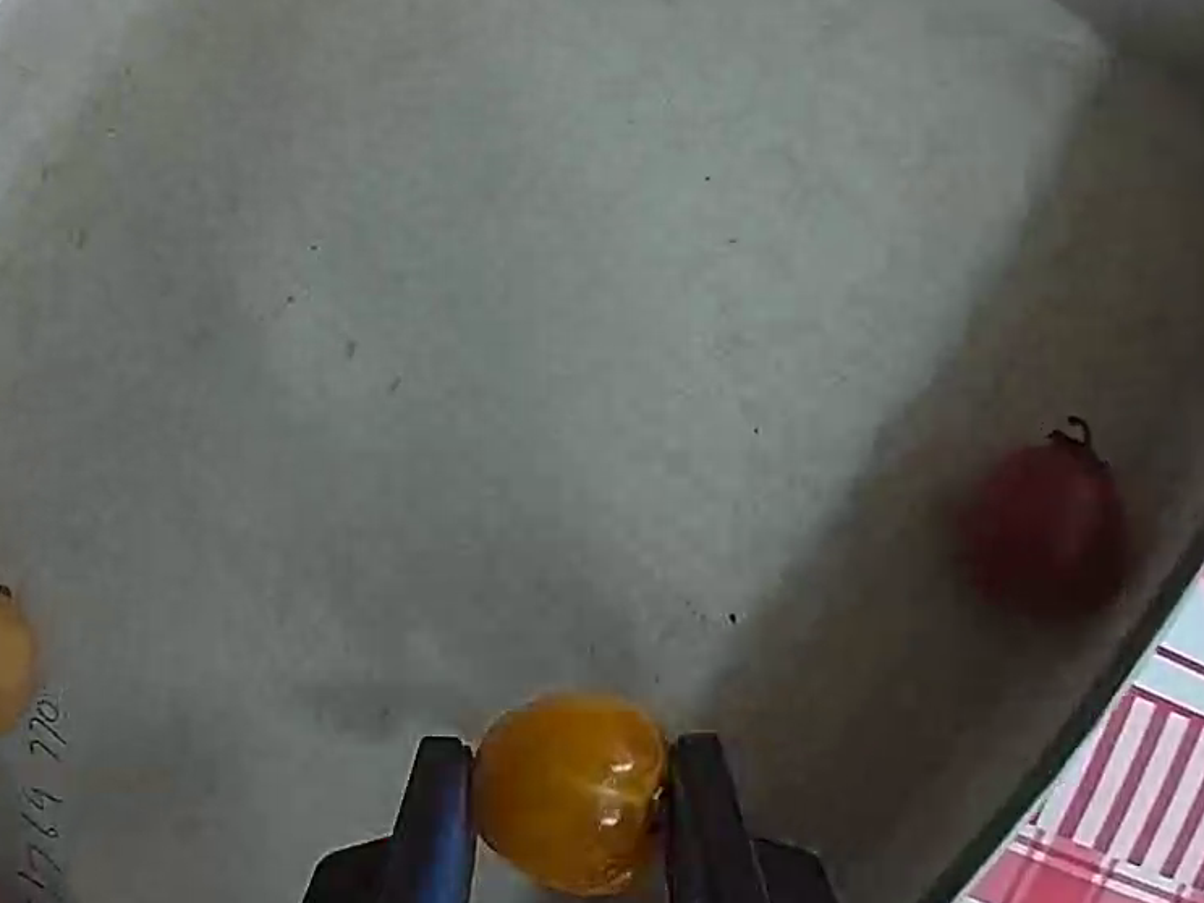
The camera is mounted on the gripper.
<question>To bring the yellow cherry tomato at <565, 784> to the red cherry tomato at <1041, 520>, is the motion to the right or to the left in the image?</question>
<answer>Right.</answer>
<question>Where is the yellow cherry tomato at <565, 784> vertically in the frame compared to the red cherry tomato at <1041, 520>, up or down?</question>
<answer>Down.</answer>
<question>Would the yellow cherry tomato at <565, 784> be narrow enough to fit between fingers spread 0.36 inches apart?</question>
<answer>No.</answer>
